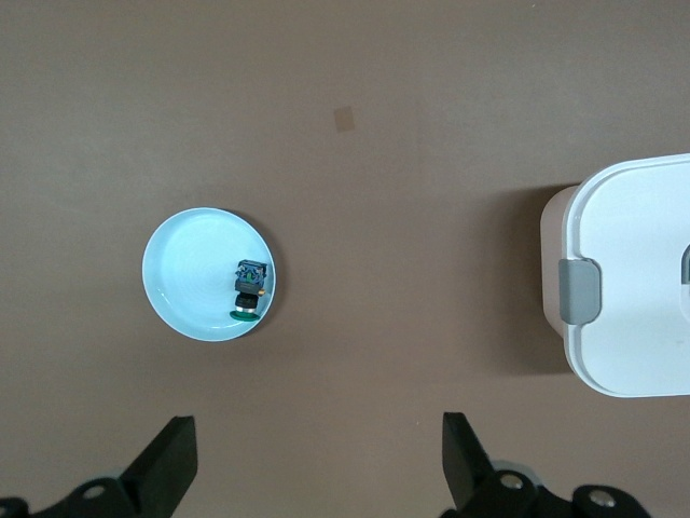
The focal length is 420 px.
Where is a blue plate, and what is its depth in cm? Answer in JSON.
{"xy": [195, 250], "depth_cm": 58.0}
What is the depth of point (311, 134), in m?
0.546
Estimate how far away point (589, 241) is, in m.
0.398
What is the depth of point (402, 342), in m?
0.585
